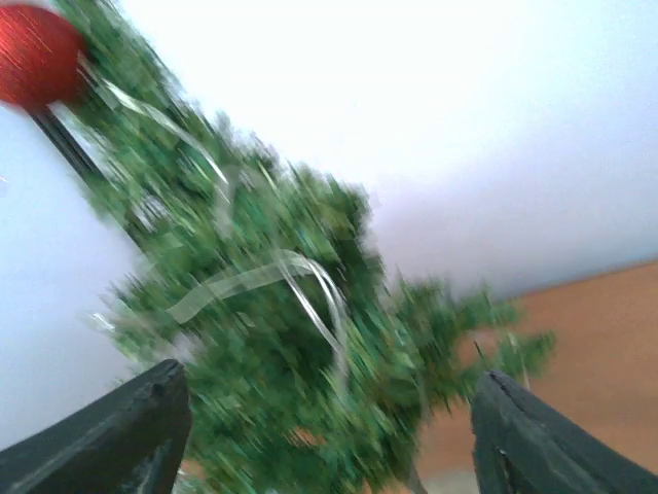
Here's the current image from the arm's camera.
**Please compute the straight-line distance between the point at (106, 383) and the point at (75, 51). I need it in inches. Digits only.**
29.3

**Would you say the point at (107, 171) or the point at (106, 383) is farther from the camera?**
point at (106, 383)

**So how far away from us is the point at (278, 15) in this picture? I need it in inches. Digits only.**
21.1

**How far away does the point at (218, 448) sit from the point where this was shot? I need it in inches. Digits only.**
8.2

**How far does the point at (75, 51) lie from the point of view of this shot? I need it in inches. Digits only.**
7.0

